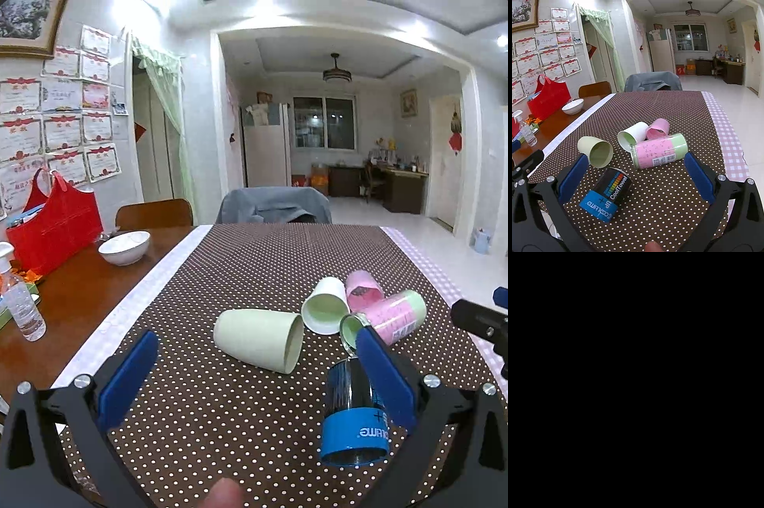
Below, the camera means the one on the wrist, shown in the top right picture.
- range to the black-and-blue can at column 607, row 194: 18.1 cm
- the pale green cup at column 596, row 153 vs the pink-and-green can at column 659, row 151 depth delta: 7.6 cm
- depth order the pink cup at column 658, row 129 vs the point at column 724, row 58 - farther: the point at column 724, row 58
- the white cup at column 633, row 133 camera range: 31.9 cm
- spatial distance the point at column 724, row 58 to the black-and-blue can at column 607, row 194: 509.8 cm
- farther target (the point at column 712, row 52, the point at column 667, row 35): the point at column 712, row 52
